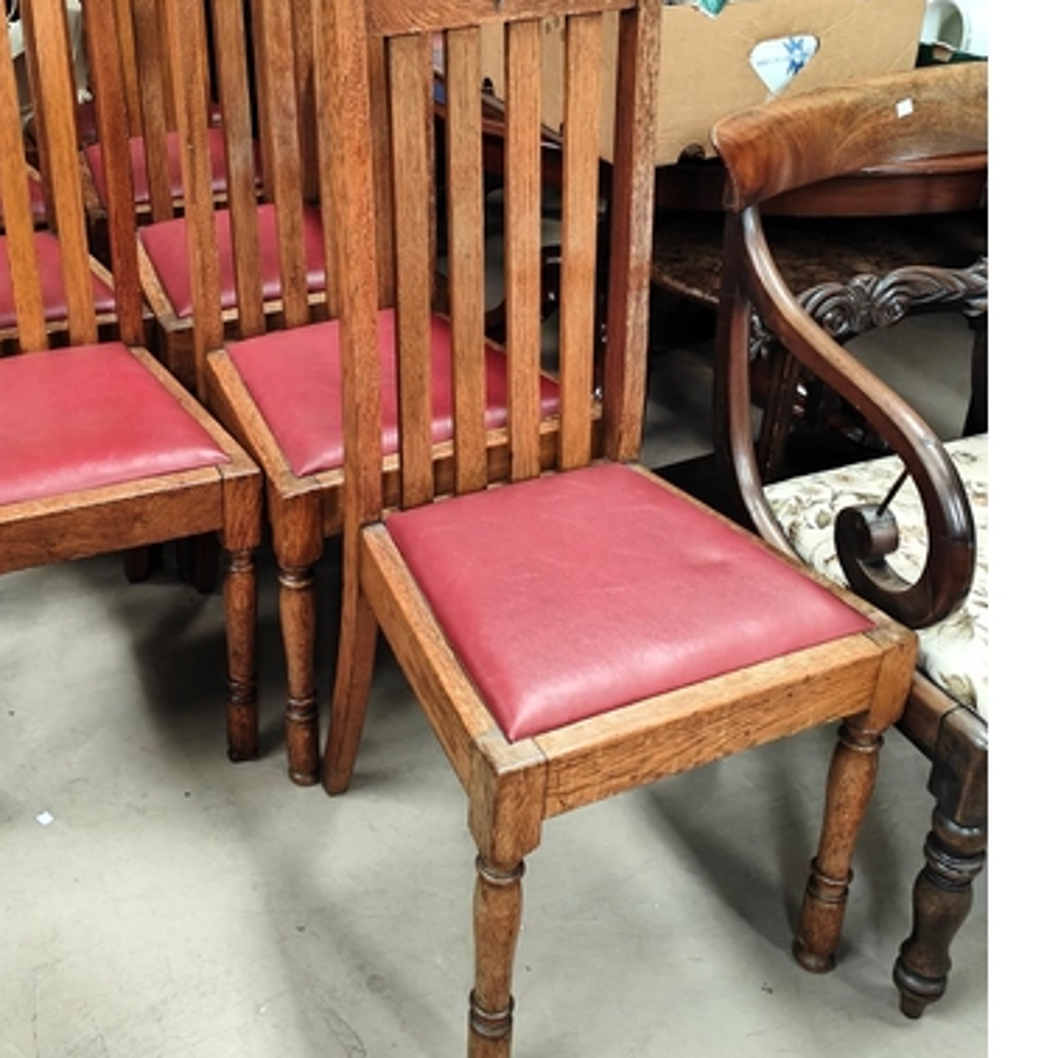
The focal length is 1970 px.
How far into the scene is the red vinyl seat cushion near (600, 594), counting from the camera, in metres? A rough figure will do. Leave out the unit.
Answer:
1.75
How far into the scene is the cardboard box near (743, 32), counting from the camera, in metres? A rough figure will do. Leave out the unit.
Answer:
2.20
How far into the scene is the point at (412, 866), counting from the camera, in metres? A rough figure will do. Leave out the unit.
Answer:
2.06
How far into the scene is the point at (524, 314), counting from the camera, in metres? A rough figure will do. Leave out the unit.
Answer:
1.91
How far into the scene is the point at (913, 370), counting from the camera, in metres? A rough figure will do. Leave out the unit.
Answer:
3.03
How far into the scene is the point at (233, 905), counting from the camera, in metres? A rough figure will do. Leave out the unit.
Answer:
2.02
